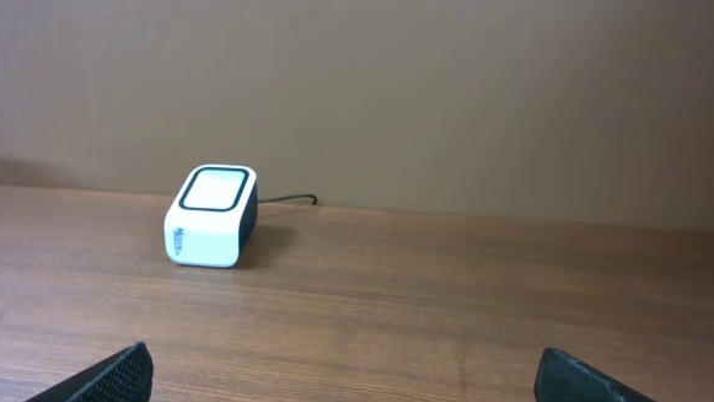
How long is a straight line from the fingertips to the white barcode scanner at <213, 213>?
0.392 m
